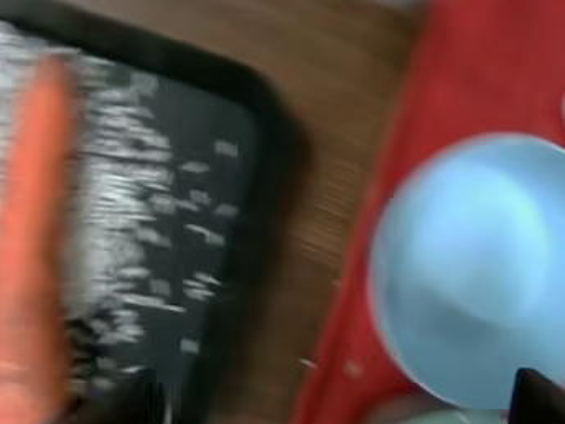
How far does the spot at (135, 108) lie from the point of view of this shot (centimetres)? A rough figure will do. 24 cm
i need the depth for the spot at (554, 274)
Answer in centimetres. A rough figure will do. 26 cm
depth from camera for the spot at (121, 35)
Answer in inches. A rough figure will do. 9 in
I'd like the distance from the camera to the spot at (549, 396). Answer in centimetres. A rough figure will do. 8 cm
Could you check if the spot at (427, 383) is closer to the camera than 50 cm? Yes
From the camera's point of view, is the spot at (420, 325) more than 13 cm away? Yes
